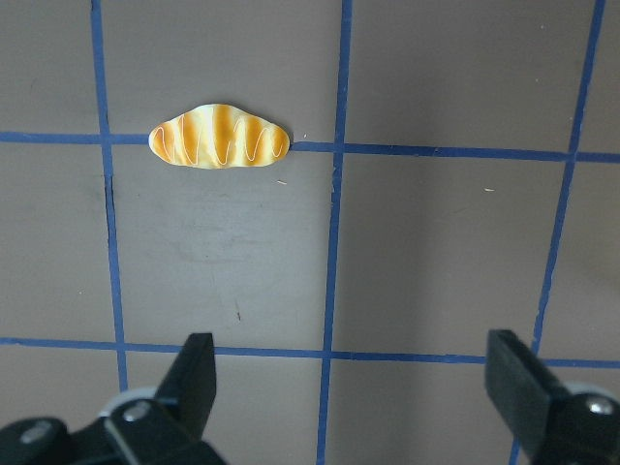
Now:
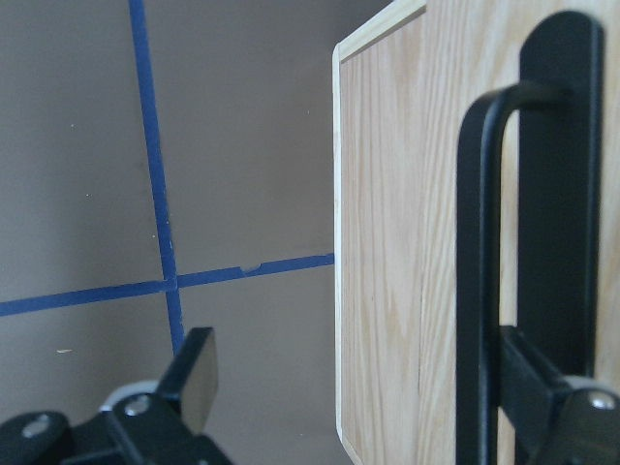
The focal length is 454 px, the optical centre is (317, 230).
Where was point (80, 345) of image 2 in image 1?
[499, 188]
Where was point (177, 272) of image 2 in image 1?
[578, 149]
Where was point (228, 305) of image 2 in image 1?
[604, 182]
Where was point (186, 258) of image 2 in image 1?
[587, 139]
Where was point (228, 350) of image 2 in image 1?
[593, 216]
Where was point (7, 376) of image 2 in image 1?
[449, 199]
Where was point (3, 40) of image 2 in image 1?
out of view
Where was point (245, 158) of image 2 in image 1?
out of view
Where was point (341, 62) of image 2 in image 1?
out of view
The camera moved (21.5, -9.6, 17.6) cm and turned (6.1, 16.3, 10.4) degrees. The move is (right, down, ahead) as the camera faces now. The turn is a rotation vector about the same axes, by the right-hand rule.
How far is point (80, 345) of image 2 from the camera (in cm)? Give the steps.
Same point in image 1: (499, 188)
Lens distortion: small
Without the rotation = (499, 188) rotated by (-6.1, -16.3, -10.4) degrees = (356, 219)
Disparity in x = 356 − 80 = 276 px
Pixels from centre = 356 − 317 = 39 px
Depth = (focal length × move right − pixels from centre × move ahead) ÷ disparity = (454 × 21.5 − 39 × 17.6) ÷ 276 = (9761 − 686.4) ÷ 276 = 9074.6 ÷ 276 = 32.9 cm
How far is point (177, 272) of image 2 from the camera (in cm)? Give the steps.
Same point in image 1: (578, 149)
Lens distortion: small
Without the rotation = (578, 149) rotated by (-6.1, -16.3, -10.4) degrees = (413, 175)
Disparity in x = 413 − 177 = 236 px
Pixels from centre = 413 − 317 = 96 px
Depth = (focal length × move right − pixels from centre × move ahead) ÷ disparity = (454 × 21.5 − 96 × 17.6) ÷ 236 = (9761 − 1689.6) ÷ 236 = 8071.4 ÷ 236 = 34.2 cm
